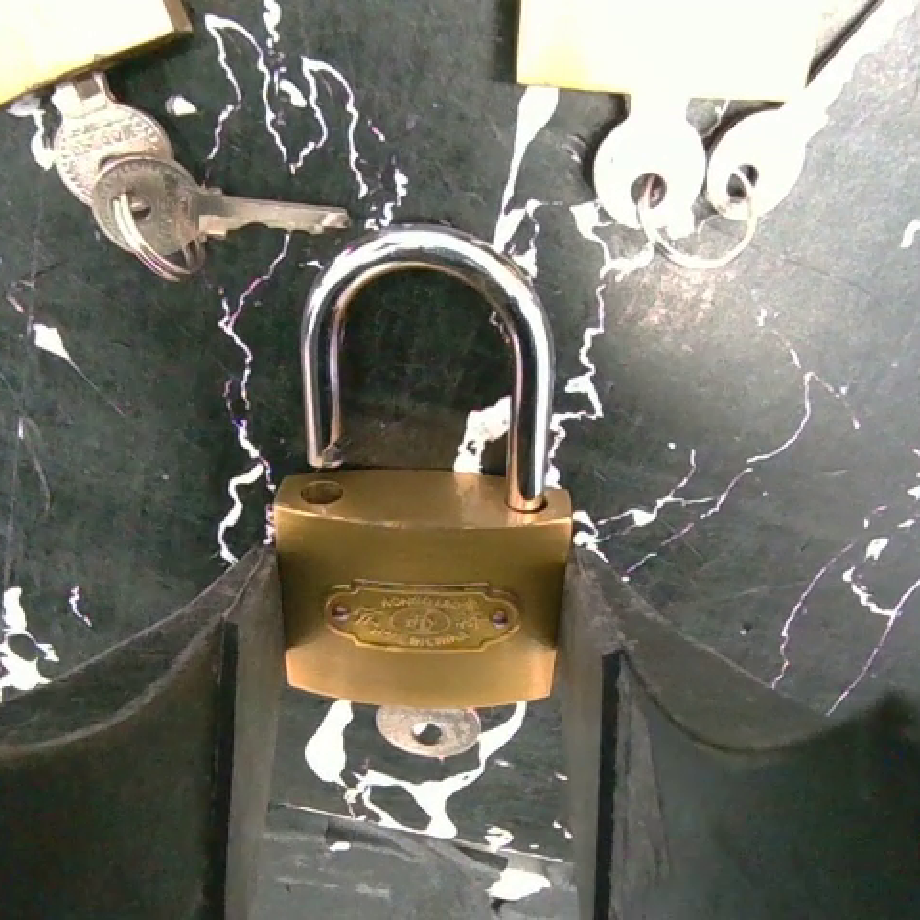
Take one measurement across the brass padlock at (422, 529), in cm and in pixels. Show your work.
Real size: about 7.7 cm
Opposite edges: (422, 227), (422, 706)
Size in pixels = 706 - 227 = 479 px
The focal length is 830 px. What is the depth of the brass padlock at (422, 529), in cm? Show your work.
Distance = focal length * real size / size in pixels = 830 * 7.7 / 479 = 13.3 cm
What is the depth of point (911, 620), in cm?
16.0
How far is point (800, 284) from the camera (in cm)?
12.7
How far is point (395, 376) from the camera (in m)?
0.133
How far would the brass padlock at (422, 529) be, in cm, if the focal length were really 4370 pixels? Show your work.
Distance = focal length * real size / size in pixels = 4370 * 7.7 / 479 = 70.2 cm
